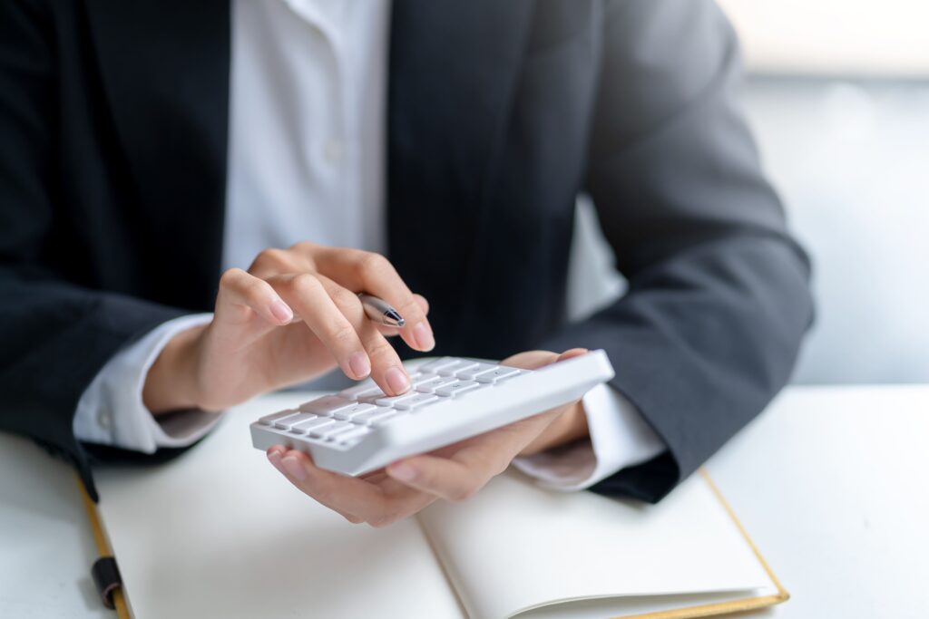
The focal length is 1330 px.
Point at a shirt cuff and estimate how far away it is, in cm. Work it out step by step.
Location: (602, 446)
Opposite edges: (537, 478), (643, 420)
Size in pixels = √((643 − 537)² + (478 − 420)²) = 121 px
Real size ≈ 6.1 cm
Depth = focal length × real size ÷ size in pixels = 1330 × 6.1 ÷ 121 = 67.0 cm
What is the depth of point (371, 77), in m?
0.859
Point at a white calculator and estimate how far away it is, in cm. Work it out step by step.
Location: (424, 411)
Opposite edges: (254, 445), (611, 370)
Size in pixels = √((611 − 254)² + (445 − 370)²) = 365 px
Real size ≈ 14.6 cm
Depth = focal length × real size ÷ size in pixels = 1330 × 14.6 ÷ 365 = 53.2 cm
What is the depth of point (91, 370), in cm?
69.7
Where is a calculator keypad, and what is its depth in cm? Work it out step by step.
Location: (385, 408)
Opposite edges: (262, 424), (526, 371)
Size in pixels = √((526 − 262)² + (424 − 371)²) = 269 px
Real size ≈ 11.8 cm
Depth = focal length × real size ÷ size in pixels = 1330 × 11.8 ÷ 269 = 58.3 cm
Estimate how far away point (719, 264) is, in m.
0.796
